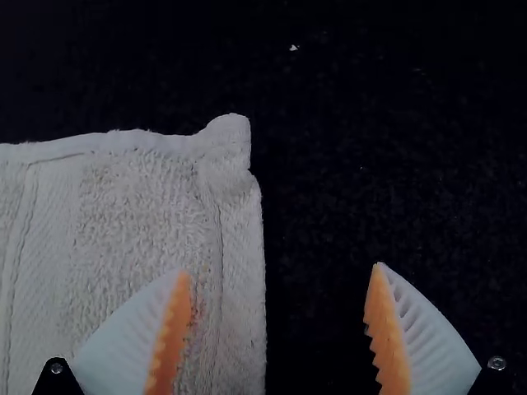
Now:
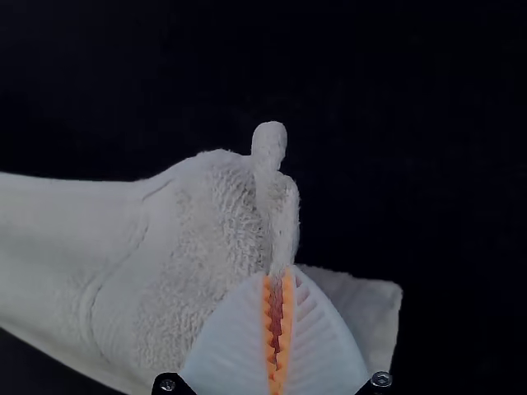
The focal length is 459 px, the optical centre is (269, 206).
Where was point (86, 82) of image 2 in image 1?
out of view
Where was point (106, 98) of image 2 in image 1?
out of view
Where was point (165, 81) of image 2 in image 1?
out of view
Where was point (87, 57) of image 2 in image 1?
out of view
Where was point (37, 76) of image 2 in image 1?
out of view
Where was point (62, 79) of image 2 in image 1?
out of view
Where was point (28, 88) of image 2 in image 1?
out of view
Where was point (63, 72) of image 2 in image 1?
out of view
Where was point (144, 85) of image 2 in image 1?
out of view
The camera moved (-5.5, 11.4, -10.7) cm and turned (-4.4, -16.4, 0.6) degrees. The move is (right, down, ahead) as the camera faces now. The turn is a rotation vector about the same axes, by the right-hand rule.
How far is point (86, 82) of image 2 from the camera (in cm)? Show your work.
Same point in image 1: out of view, so can't triangulate
Estimated depth ≈ 32.9 cm
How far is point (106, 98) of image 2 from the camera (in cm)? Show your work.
Same point in image 1: out of view, so can't triangulate
Estimated depth ≈ 30.9 cm
